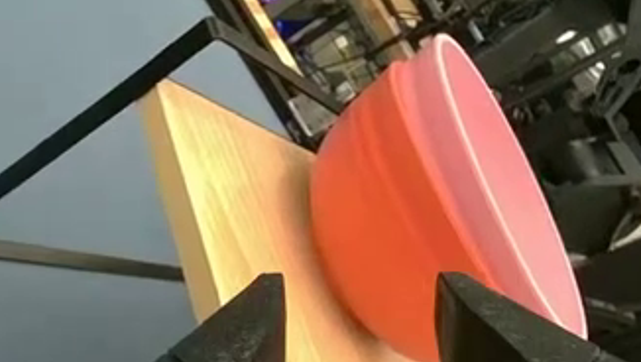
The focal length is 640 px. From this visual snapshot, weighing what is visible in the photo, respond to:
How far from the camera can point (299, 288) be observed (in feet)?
0.901

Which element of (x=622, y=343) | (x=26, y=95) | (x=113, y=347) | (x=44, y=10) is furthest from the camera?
(x=622, y=343)

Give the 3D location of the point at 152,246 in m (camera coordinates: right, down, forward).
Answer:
(-0.123, 0.048, 0.460)

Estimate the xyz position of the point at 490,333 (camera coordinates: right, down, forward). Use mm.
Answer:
(22, 20, 82)

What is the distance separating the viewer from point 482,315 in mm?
86

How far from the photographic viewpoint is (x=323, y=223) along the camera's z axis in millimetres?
298

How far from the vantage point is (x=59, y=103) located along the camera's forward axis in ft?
1.474

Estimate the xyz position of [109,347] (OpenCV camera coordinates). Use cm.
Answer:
(-12.8, 10.0, 37.9)

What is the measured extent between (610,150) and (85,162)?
0.387m

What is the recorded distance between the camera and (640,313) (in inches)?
29.23

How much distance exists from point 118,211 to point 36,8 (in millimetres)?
172

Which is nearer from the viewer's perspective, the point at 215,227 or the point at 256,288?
the point at 256,288

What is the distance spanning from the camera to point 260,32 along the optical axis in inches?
33.97

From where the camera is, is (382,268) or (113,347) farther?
(113,347)

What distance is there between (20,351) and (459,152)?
245 mm

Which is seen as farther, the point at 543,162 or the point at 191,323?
the point at 543,162

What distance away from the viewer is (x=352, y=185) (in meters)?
0.275

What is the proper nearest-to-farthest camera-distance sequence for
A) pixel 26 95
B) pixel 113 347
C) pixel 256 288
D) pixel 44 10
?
1. pixel 256 288
2. pixel 113 347
3. pixel 26 95
4. pixel 44 10

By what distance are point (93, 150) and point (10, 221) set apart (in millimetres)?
108

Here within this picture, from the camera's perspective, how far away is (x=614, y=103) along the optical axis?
507 mm

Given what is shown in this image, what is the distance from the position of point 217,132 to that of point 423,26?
80.10 inches

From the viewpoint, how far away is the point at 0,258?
343 millimetres

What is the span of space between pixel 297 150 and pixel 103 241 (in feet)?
0.517
